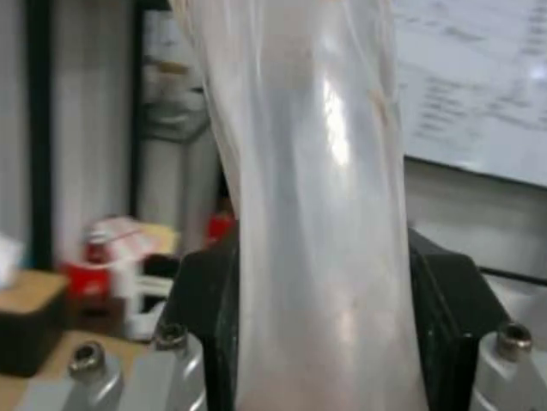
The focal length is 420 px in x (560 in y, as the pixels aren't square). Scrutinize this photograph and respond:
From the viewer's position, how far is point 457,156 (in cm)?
238.7

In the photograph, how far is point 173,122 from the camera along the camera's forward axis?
1674mm

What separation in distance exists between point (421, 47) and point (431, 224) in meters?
0.926

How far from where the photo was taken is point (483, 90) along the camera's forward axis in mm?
2309

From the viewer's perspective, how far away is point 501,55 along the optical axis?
2.280 metres

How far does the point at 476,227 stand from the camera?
9.048 feet

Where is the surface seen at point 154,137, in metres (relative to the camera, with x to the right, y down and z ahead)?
(-0.456, -0.195, 1.621)

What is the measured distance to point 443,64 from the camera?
226.4 centimetres

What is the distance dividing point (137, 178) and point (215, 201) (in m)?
1.452

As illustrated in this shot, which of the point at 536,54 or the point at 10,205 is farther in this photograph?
the point at 536,54

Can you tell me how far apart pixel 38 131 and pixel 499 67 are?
7.632ft

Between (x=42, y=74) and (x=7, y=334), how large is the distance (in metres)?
0.338

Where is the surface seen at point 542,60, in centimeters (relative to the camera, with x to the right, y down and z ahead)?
(151.3, -61.0, 231.2)

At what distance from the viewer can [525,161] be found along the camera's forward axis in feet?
7.963

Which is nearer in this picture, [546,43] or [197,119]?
[197,119]

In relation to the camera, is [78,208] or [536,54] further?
[536,54]

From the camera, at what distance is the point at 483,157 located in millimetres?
2398

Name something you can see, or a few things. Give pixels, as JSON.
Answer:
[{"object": "clear plastic cup", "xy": [319, 207]}]
